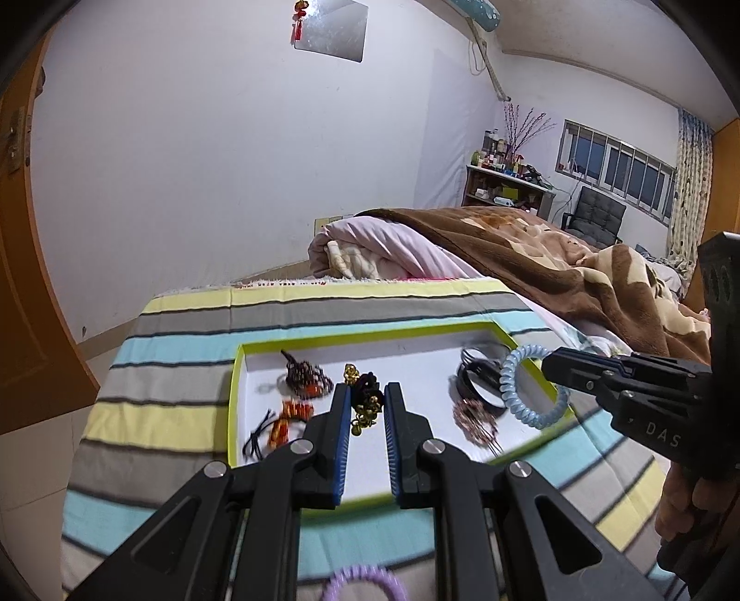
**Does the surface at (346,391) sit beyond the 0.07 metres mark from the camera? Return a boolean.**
true

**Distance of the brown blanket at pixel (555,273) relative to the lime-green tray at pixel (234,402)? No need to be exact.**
Just about 0.75 metres.

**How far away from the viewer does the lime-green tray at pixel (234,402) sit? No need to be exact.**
The camera is 0.19 metres from the lime-green tray at pixel (234,402).

